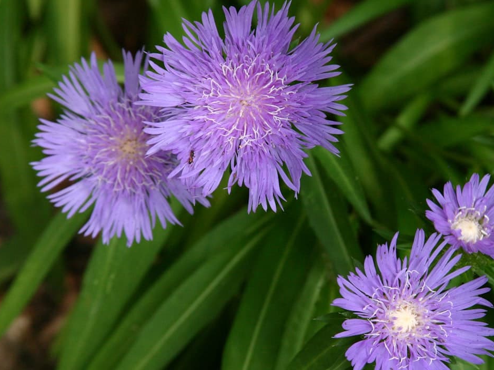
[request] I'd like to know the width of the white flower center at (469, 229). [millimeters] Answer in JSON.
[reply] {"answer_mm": 12}
